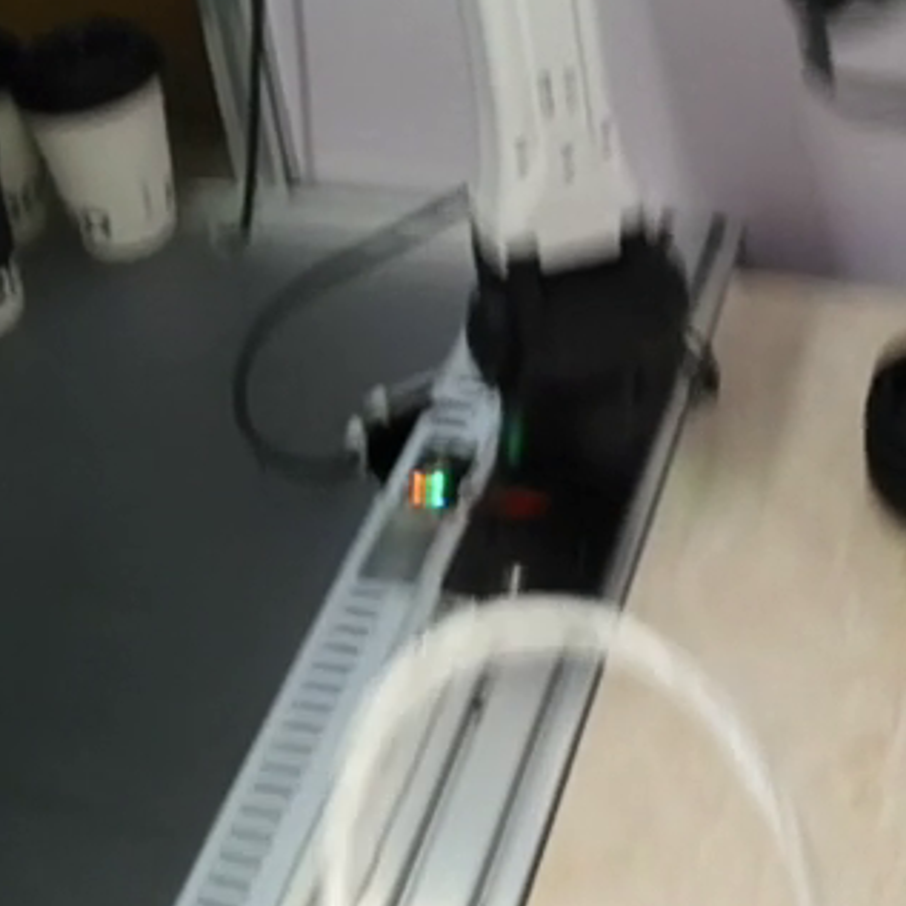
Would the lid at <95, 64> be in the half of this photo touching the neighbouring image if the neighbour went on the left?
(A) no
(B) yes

(B) yes

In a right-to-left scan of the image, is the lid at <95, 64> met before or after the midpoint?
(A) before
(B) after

(B) after

